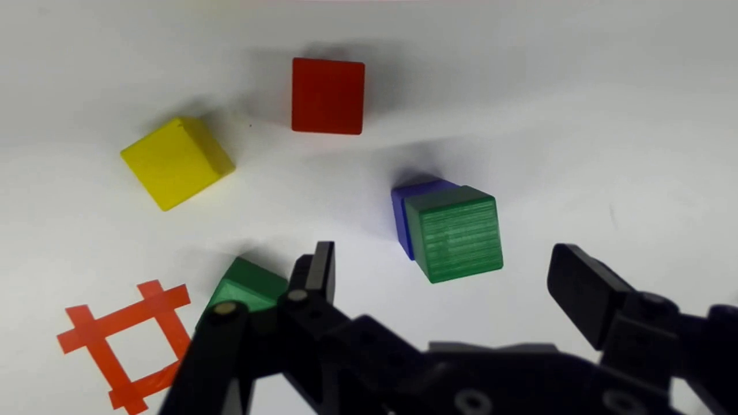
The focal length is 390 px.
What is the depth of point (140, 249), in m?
0.330
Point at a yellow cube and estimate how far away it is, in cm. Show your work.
Position in the image: (177, 160)
Opposite edges: (158, 130), (197, 192)
Apparent span = √((197 − 158)² + (192 − 130)²) = 73 px
Real span ≈ 4.9 cm
Depth = focal length × real span ÷ apparent span = 390 × 4.9 ÷ 73 = 26.2 cm
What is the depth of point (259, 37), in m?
0.308
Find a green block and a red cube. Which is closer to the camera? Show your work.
Green block: at (452, 214), depth ≈ 24.4 cm
Red cube: at (326, 79), depth ≈ 27.2 cm
Comparison: 24.4 < 27.2
Closer to the camera: green block
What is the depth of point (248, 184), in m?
0.329
